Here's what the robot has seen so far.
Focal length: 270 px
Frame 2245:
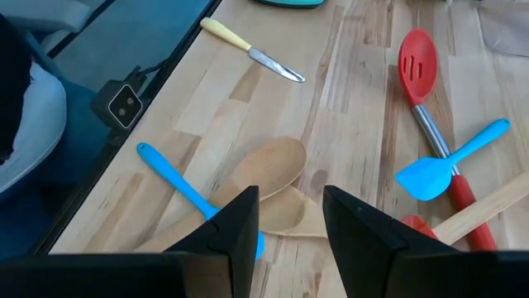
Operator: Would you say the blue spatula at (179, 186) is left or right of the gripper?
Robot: left
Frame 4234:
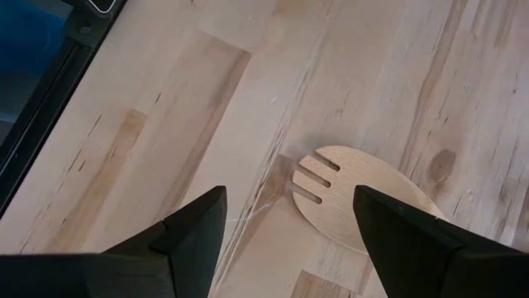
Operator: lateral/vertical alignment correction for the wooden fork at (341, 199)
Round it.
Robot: 4 cm right and 4 cm down
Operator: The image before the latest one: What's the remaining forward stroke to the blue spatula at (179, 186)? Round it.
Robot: 17 cm
